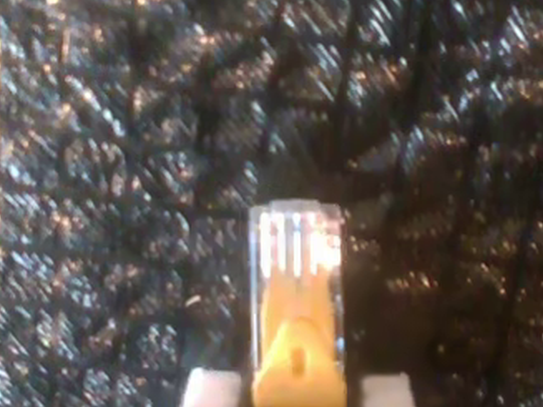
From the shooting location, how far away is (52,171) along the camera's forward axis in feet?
0.44

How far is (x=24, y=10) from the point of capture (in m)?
0.13

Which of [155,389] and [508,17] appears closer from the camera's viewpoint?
[508,17]

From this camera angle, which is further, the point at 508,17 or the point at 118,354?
the point at 118,354

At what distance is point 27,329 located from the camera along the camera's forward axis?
14.6 centimetres

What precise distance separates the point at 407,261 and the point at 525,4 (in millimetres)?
37

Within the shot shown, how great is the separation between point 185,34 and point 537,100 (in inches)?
1.73

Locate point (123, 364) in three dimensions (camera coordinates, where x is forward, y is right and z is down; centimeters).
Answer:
(14.6, -2.1, 2.3)

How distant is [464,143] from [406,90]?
1.0 centimetres

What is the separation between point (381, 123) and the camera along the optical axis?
0.414 ft

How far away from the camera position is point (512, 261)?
131 millimetres

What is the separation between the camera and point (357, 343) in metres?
0.14

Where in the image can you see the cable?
(296, 349)

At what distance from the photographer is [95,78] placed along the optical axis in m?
0.13

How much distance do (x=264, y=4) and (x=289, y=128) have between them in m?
0.02

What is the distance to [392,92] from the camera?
4.89 inches

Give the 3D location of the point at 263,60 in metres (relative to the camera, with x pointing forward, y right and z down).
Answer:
(0.125, -0.001, -0.018)
